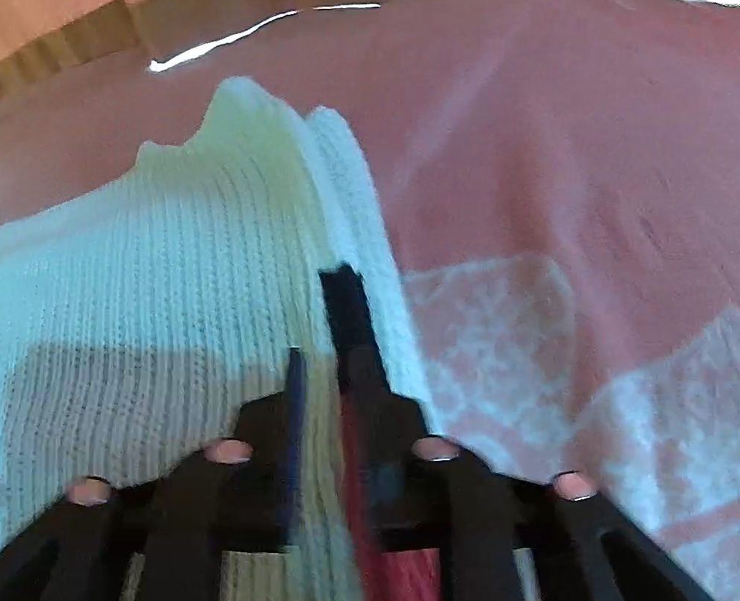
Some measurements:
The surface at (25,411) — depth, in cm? around 15 cm
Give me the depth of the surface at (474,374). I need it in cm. around 16 cm
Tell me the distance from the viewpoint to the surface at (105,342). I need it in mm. around 158 mm
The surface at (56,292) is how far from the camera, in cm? around 17 cm
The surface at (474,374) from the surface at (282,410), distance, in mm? around 91 mm
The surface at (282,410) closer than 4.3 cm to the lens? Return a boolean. false
